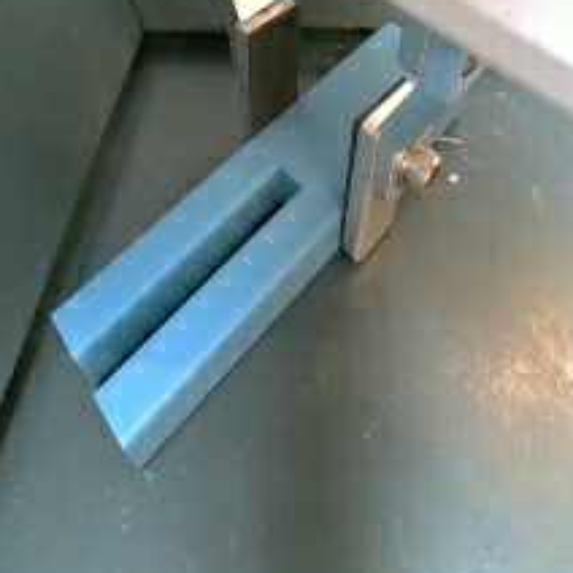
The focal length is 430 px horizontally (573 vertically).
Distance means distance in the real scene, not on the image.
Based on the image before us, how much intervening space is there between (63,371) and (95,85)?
87mm

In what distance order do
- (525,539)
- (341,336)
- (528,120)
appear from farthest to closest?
(528,120), (341,336), (525,539)

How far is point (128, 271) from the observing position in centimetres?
12.9

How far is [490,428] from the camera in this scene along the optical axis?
11.5 centimetres

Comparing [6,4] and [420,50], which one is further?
[6,4]

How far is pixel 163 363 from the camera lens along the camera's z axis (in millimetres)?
117

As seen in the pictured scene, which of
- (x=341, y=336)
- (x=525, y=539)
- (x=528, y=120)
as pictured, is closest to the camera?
(x=525, y=539)

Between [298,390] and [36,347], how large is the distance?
0.271 ft

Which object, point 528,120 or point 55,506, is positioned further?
point 528,120

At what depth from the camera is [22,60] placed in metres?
0.142

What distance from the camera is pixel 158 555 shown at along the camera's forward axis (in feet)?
0.346

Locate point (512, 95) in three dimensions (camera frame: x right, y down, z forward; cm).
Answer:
(9.4, -6.0, 17.3)

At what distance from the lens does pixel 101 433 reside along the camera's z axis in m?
0.119

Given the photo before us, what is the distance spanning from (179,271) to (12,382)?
2.18 inches

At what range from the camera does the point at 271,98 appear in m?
0.154

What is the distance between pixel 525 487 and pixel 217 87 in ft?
0.518

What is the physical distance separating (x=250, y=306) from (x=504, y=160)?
0.349 ft

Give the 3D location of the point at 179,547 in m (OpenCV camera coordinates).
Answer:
(-0.026, 0.049, 0.106)

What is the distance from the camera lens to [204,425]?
0.119 metres

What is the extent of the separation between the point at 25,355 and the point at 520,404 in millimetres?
147

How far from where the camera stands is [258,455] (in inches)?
4.53

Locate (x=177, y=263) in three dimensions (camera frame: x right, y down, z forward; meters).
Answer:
(-0.035, -0.006, 0.134)

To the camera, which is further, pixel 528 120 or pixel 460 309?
pixel 528 120
